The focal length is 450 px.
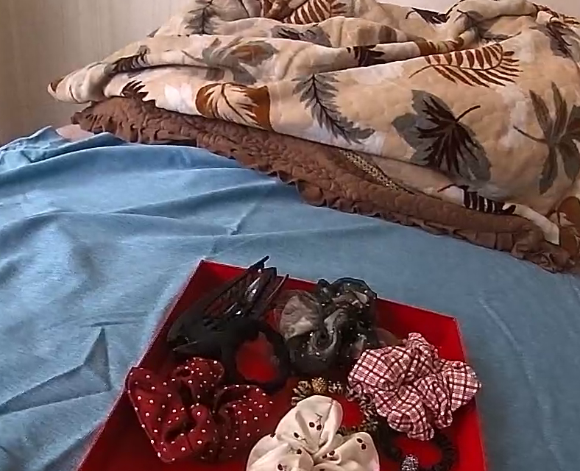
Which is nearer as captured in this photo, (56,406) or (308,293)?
(56,406)

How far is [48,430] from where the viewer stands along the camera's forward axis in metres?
0.239

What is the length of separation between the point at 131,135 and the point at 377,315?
1.833 ft

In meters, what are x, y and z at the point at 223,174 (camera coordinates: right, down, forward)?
(-0.090, -0.087, 0.633)

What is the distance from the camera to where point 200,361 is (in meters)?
0.294

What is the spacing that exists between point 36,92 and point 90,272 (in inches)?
34.64

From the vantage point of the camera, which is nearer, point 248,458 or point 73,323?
point 248,458

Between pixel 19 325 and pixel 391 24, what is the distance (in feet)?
2.568

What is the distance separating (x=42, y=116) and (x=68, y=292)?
2.919 feet

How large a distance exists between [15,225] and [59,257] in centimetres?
8.1

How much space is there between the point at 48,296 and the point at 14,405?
0.444 ft

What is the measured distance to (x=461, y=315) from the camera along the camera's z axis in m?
0.454

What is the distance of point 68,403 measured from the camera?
264 mm

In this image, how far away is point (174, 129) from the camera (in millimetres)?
715

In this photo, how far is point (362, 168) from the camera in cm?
65.1

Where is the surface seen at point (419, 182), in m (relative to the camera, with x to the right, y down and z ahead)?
(0.182, -0.080, 0.618)

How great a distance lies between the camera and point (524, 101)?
55.9 cm

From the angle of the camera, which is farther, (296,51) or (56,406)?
(296,51)

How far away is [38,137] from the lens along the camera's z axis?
711mm

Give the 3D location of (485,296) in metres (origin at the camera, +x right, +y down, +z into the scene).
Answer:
(0.232, 0.058, 0.496)

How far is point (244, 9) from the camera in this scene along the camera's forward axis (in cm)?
83.1

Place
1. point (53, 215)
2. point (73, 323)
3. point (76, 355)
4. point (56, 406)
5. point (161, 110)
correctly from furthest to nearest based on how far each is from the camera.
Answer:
point (161, 110)
point (53, 215)
point (73, 323)
point (76, 355)
point (56, 406)

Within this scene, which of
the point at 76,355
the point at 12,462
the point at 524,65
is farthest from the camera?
the point at 524,65
